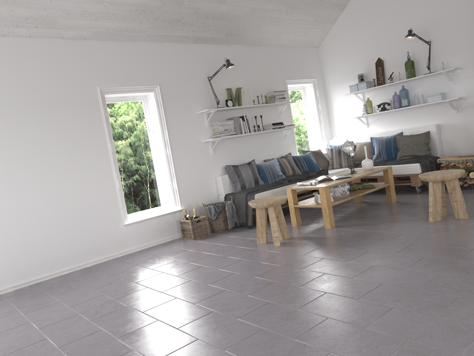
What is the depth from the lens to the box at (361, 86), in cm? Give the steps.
Edges: (349, 89), (373, 82)
Physical size across the line of sight ≈ 43.1 cm
Apparent size = √((373 - 349)² + (89 - 82)²) = 25 px
Focal length ≈ 410 px
Distance from the camera = focal length · physical size / apparent size = 410 · 43.1 / 25 = 706.8 cm
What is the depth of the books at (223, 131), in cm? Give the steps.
Edges: (212, 131), (234, 130)
Physical size across the line of sight ≈ 32.4 cm
Apparent size = √((234 - 212)² + (131 - 130)²) = 22 px
Distance from the camera = focal length · physical size / apparent size = 410 · 32.4 / 22 = 603.8 cm
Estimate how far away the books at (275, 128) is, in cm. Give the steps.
Edges: (264, 129), (284, 127)
Physical size across the line of sight ≈ 31.8 cm
Apparent size = √((284 - 264)² + (129 - 127)²) = 20 px
Distance from the camera = focal length · physical size / apparent size = 410 · 31.8 / 20 = 651.9 cm
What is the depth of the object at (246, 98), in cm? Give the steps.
Edges: (245, 90), (247, 105)
Physical size across the line of sight ≈ 24.1 cm
Apparent size = √((247 - 245)² + (105 - 90)²) = 15 px
Distance from the camera = focal length · physical size / apparent size = 410 · 24.1 / 15 = 658.7 cm
